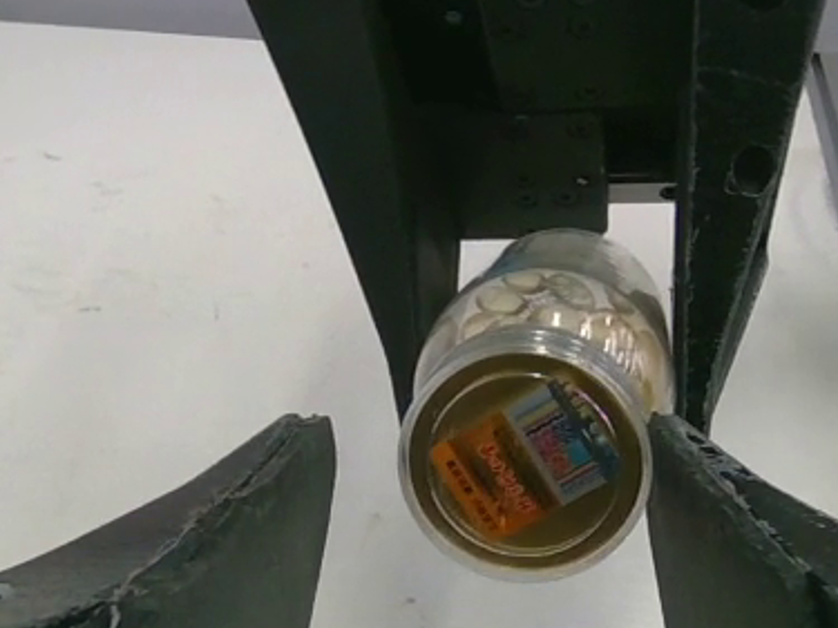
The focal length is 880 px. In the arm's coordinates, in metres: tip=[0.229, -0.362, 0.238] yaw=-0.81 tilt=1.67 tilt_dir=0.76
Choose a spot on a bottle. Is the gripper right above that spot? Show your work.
Bottle: at (544, 367)
Going straight down, the gripper lands at: (484, 436)
Error right in the picture ~ 0.009 m
Error up in the picture ~ 0.000 m
Picture right, in the arm's axes = (cos(yaw), sin(yaw)) = (cos(-0.81), sin(-0.81)) = (0.689, -0.724)
Picture up, in the arm's axes = (-sin(yaw), cos(yaw)) = (0.724, 0.689)
Move = error right * picture right + error up * picture up = 0.009 * (0.689, -0.724) + 0.000 * (0.724, 0.689) = (0.006, -0.007) m
New position = tip + move = (0.229, -0.362) + (0.006, -0.007) = (0.235, -0.369) m
Length of the move = sqrt(0.006**2 + (-0.007)**2) = 0.009 m
Lined up (within 0.02 m)? 0.009 < 0.02, so yes
